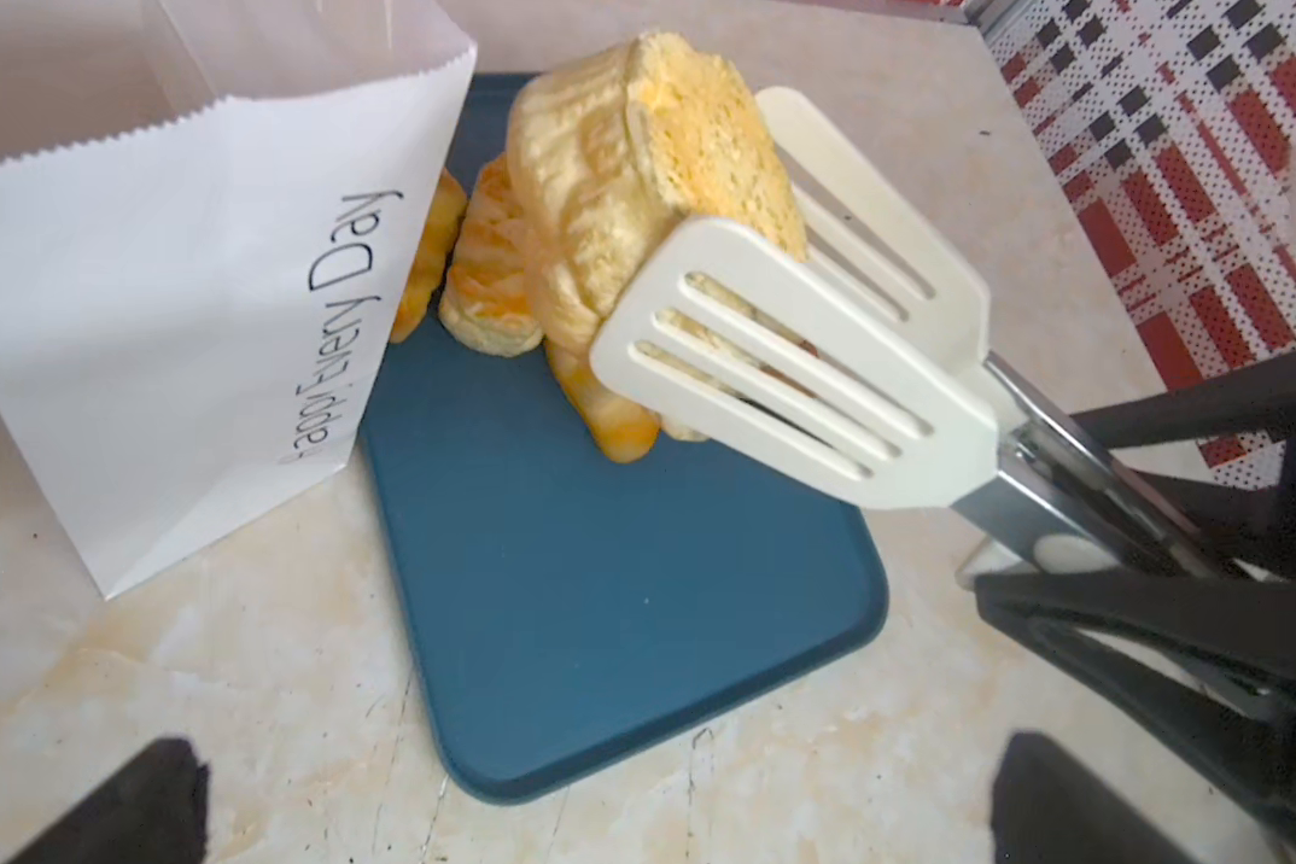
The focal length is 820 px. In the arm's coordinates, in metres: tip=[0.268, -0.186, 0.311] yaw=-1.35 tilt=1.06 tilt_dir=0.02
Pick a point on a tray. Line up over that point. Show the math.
Tray: at (613, 587)
Going straight down, the gripper lands at: (348, 850)
Error right in the image ~ 0.116 m
Error up in the image ~ 0.108 m
Image right, in the arm's axes = (cos(yaw), sin(yaw)) = (cos(-1.35), sin(-1.35)) = (0.219, -0.976)
Image up, in the arm's axes = (-sin(yaw), cos(yaw)) = (0.976, 0.219)
Move = error right * image right + error up * image up = 0.116 * (0.219, -0.976) + 0.108 * (0.976, 0.219) = (0.131, -0.090) m
New position = tip + move = (0.268, -0.186) + (0.131, -0.090) = (0.399, -0.276) m
Distance to move = sqrt(0.131**2 + (-0.090)**2) = 0.159 m
Lined up already (within 0.02 m)? 0.159 >= 0.02, so no
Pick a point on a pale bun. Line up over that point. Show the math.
Pale bun: at (628, 170)
Going straight down, the gripper lands at: (348, 850)
Error right in the image ~ 0.012 m
Error up in the image ~ 0.104 m
Image right, in the arm's axes = (cos(yaw), sin(yaw)) = (cos(-1.35), sin(-1.35)) = (0.219, -0.976)
Image up, in the arm's axes = (-sin(yaw), cos(yaw)) = (0.976, 0.219)
Move = error right * image right + error up * image up = 0.012 * (0.219, -0.976) + 0.104 * (0.976, 0.219) = (0.104, 0.011) m
New position = tip + move = (0.268, -0.186) + (0.104, 0.011) = (0.372, -0.175) m
Distance to move = sqrt(0.104**2 + 0.011**2) = 0.105 m
Lined up already (within 0.02 m)? 0.105 >= 0.02, so no
